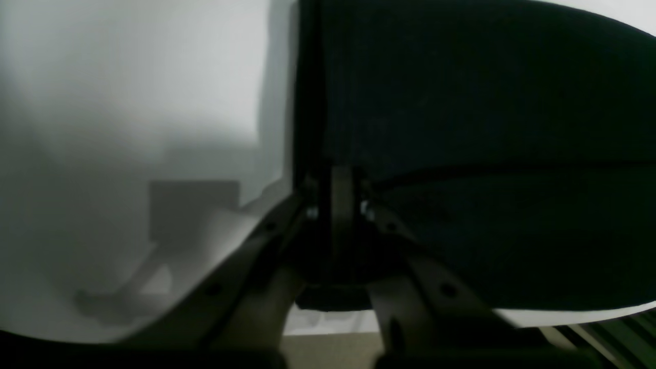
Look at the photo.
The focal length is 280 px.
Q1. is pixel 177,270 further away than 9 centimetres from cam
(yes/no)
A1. yes

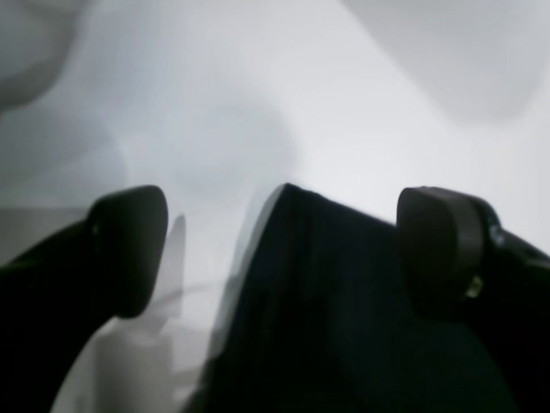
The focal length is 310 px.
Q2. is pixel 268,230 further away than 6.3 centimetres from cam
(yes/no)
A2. yes

